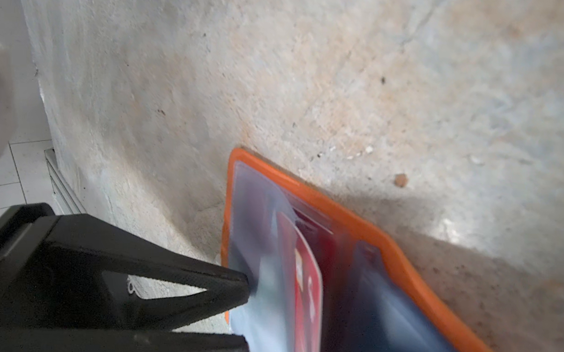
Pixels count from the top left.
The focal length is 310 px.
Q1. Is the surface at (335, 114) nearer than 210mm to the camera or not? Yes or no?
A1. yes

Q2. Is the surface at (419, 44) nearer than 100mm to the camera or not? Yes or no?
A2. yes

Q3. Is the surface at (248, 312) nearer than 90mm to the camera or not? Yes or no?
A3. no

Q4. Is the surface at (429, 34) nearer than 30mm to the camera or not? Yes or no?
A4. no

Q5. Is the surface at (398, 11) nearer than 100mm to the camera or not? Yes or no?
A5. yes

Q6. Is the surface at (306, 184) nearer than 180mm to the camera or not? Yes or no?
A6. yes

